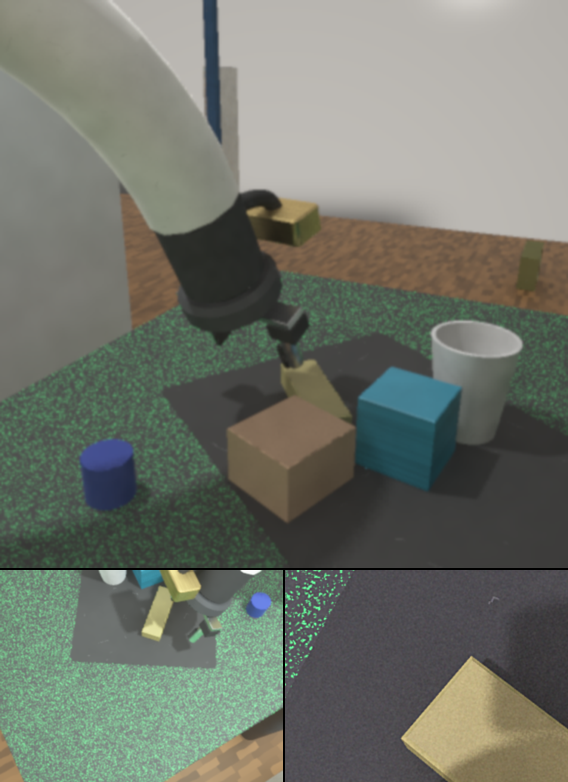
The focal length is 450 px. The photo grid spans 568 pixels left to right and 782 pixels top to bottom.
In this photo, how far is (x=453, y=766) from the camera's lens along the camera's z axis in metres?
0.12

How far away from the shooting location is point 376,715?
0.502ft

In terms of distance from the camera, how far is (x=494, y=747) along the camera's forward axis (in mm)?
126

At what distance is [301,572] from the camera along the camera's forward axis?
172mm

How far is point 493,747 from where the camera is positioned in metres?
0.13

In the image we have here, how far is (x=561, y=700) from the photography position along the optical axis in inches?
5.95

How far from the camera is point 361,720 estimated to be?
15.3 cm
